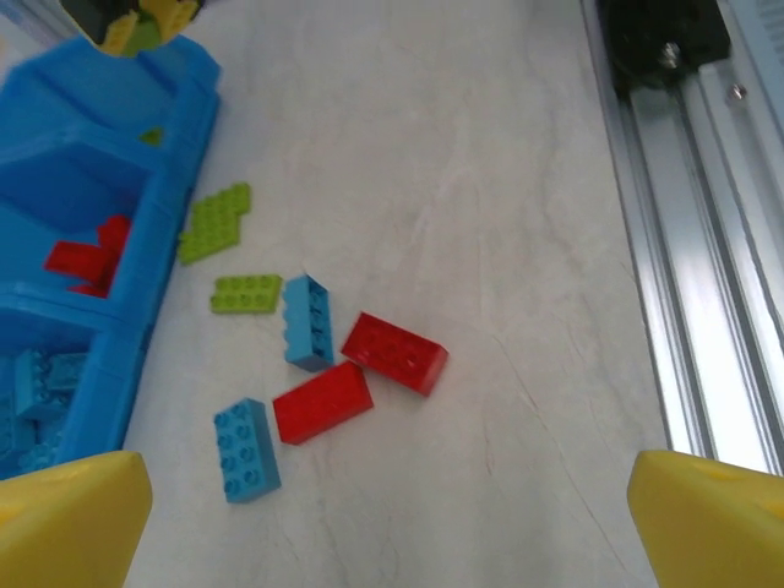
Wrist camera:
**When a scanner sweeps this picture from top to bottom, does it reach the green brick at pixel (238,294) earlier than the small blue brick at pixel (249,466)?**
yes

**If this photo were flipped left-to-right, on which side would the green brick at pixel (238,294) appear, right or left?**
right

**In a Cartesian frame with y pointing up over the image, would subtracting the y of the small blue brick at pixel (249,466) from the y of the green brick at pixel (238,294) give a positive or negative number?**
positive

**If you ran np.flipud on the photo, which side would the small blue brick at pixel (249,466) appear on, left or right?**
left

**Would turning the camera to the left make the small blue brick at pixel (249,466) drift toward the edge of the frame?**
no

